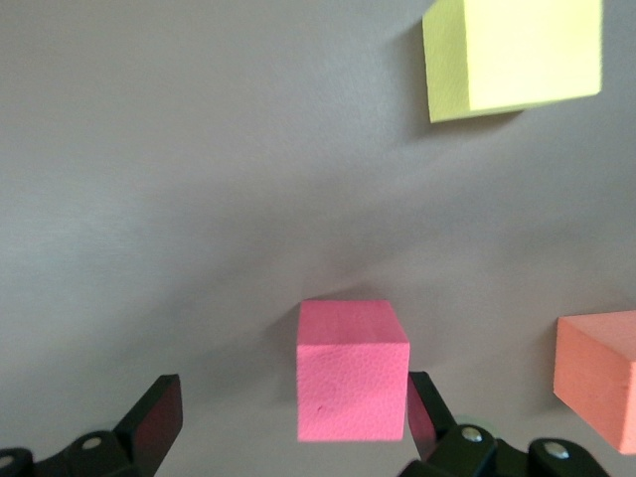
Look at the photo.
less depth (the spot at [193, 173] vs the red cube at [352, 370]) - The red cube at [352, 370]
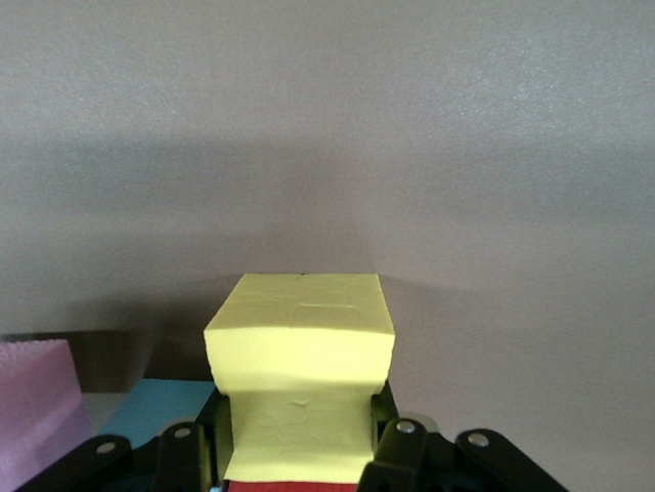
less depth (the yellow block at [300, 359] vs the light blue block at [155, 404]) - The yellow block
